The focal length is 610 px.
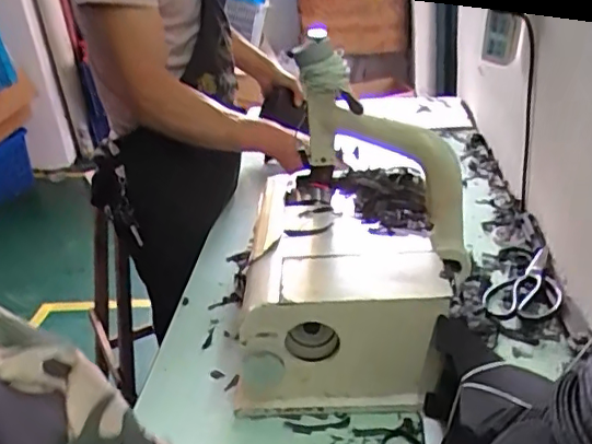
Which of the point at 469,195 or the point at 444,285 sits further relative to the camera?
the point at 469,195

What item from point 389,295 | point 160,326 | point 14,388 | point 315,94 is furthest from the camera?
point 160,326

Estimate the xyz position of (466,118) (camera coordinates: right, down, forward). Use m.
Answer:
(0.345, -0.209, 1.229)

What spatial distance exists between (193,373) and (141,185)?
35.2 cm

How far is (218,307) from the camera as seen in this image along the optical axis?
837 millimetres

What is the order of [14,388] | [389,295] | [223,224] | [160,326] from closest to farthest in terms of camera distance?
[14,388]
[389,295]
[160,326]
[223,224]

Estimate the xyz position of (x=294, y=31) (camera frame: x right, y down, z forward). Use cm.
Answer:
(-0.4, -71.4, 227.6)

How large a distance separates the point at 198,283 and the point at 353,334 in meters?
0.313

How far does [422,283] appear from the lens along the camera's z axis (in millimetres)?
625

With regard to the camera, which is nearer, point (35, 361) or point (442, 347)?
point (35, 361)

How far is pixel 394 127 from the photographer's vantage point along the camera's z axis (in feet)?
2.288

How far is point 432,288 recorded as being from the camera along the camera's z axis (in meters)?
0.618

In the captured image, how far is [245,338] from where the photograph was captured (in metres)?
0.644

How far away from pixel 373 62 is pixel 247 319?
167.0 centimetres

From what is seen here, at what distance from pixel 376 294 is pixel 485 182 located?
0.576 meters

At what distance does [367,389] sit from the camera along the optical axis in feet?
2.183

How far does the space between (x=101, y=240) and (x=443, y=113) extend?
85.1 cm

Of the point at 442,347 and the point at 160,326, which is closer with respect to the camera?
the point at 442,347

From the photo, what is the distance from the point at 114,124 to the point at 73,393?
0.759 m

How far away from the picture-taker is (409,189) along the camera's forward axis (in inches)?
30.53

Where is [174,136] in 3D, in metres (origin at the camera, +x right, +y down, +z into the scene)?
(-0.183, -0.129, 0.914)

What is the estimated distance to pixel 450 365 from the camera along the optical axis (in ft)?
2.089

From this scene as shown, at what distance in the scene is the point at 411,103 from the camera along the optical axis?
53.42 inches
